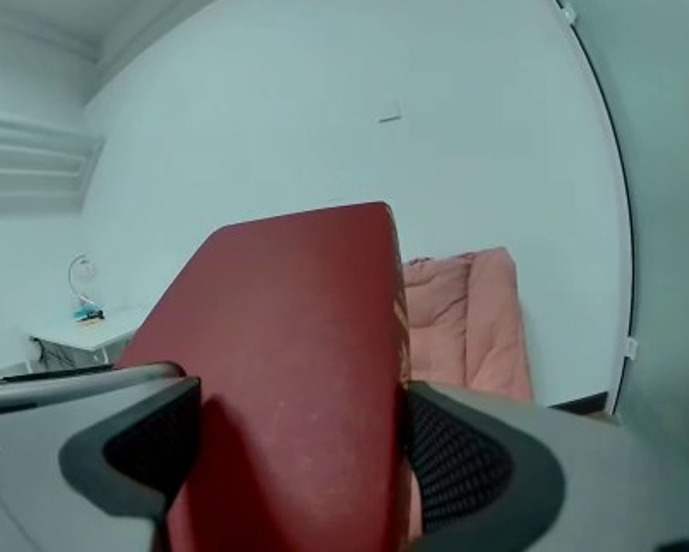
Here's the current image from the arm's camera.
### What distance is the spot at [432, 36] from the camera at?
78.3 cm.

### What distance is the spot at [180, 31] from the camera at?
96.2 cm.

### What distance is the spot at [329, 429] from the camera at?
7.6 cm.

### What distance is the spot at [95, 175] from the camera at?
129.0 cm.

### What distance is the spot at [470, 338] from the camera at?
71.9 cm.

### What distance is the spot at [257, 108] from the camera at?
98.1 cm.

